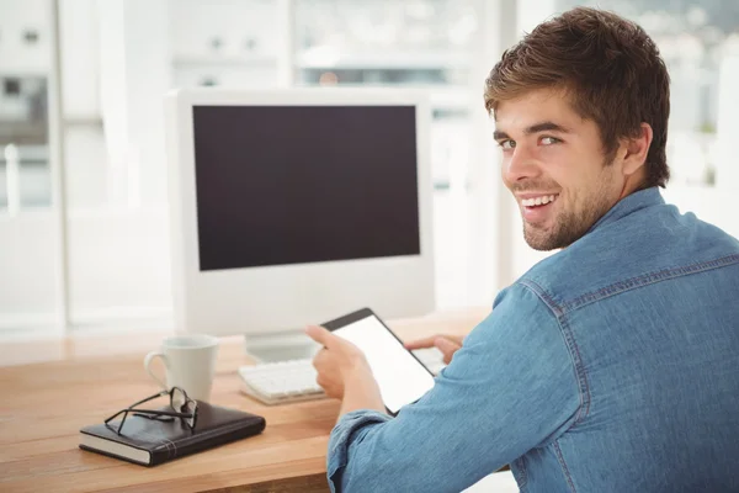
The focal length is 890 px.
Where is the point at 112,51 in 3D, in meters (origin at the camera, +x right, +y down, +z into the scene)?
(-1.10, -0.84, 3.81)

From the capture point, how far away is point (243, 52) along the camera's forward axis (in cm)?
388

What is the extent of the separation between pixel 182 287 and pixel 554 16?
904 mm

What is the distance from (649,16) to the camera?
10.7 feet

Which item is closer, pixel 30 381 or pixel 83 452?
pixel 83 452

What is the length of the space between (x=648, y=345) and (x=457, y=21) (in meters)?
3.01

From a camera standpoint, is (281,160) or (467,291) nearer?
(281,160)

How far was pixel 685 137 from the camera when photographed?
2.92 m

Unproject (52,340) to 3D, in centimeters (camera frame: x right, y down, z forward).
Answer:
(-76, 22, 212)

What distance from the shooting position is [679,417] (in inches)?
40.1

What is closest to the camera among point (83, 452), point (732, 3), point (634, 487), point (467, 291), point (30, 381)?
point (634, 487)

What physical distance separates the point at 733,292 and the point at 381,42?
2.99m

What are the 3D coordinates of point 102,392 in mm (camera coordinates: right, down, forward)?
(-494, 270, 1650)

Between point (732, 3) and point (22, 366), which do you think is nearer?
point (22, 366)

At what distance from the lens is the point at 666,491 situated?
1.02 meters

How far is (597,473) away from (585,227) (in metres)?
0.33

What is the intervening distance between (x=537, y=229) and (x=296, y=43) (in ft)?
8.52

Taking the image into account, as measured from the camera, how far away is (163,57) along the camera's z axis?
3842mm

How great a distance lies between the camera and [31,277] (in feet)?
12.3

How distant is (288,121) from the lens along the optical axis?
6.01ft

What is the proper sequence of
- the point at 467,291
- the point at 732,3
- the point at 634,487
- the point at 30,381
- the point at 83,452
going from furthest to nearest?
the point at 467,291 → the point at 732,3 → the point at 30,381 → the point at 83,452 → the point at 634,487

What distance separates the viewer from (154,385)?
1.69 meters

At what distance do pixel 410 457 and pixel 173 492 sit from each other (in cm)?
33
